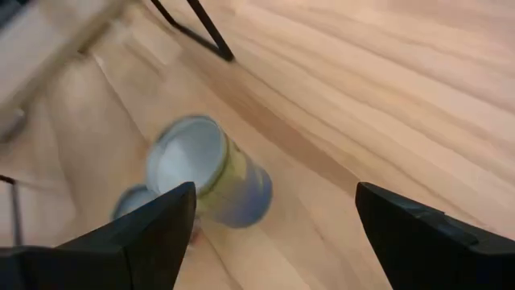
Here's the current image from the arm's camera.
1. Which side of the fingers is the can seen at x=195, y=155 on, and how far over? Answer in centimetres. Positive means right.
-5.1
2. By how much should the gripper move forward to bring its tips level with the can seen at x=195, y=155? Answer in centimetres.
7.1
